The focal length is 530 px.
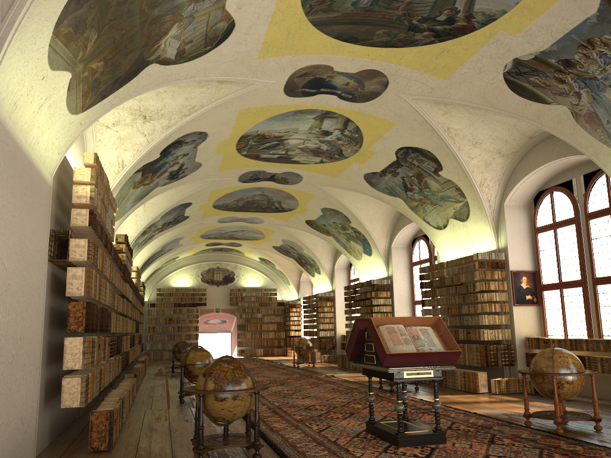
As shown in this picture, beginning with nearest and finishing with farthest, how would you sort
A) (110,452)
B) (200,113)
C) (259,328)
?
(110,452) → (200,113) → (259,328)

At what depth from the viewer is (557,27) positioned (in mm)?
9316

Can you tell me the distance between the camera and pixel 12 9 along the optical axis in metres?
5.13

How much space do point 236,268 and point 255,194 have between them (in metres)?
17.1

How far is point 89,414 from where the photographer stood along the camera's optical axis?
1200cm

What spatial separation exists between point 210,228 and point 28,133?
22257 millimetres

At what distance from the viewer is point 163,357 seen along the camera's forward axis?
35.3 metres

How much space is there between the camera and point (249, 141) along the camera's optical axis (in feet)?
51.6

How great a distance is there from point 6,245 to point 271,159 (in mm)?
12475

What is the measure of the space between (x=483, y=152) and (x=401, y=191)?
3.93 meters

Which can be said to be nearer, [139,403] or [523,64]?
[523,64]

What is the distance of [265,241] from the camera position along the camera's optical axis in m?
32.3

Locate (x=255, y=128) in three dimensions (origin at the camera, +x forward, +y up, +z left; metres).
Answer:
(14.72, 3.09, 1.40)

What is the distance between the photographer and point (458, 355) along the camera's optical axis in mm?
8166

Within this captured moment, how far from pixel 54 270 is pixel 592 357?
11669 millimetres

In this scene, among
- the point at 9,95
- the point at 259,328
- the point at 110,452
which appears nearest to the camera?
the point at 9,95

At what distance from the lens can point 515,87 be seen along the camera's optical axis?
11161 millimetres

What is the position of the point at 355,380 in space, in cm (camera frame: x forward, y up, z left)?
(1854, -495, -177)

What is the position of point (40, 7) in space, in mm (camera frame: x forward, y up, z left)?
(5390, 2366, 2702)

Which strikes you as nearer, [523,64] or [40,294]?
[40,294]

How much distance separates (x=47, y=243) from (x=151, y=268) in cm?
2780

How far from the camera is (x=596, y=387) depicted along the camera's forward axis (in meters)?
13.0

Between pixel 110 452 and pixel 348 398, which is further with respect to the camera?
pixel 348 398
